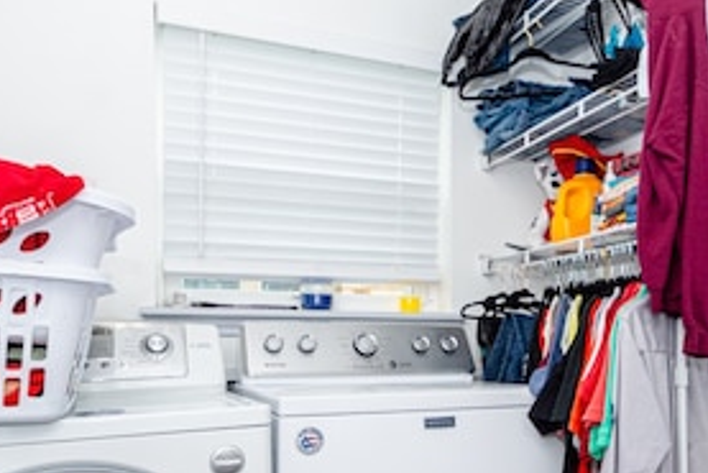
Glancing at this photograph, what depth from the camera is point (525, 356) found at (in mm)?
1976

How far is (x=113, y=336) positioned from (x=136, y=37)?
94cm

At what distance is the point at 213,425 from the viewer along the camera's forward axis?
58.0 inches

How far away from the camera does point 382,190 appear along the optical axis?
8.25ft

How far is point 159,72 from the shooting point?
7.82 ft

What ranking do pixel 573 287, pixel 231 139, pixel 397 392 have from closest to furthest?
pixel 397 392 < pixel 573 287 < pixel 231 139

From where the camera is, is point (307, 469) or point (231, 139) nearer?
point (307, 469)

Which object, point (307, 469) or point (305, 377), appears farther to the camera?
point (305, 377)

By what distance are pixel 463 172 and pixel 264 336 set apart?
922mm

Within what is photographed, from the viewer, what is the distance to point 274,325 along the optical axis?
2.11m

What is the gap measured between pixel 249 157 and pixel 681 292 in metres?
1.46

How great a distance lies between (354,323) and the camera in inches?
84.0

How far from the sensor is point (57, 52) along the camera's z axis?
89.7 inches

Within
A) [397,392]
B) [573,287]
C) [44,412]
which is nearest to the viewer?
[44,412]

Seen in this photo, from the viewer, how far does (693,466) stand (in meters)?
1.51

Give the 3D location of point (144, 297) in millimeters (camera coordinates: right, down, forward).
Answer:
(-573, 187, 2235)

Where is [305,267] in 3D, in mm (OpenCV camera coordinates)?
(-138, 107, 2415)

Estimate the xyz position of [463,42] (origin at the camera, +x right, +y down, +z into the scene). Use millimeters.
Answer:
(356, -596, 2342)

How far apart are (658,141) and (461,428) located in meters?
0.74

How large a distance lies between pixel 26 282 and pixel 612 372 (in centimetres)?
111

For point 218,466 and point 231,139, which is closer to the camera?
point 218,466

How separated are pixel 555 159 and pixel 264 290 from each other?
0.99 meters

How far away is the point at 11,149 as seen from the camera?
2.22m
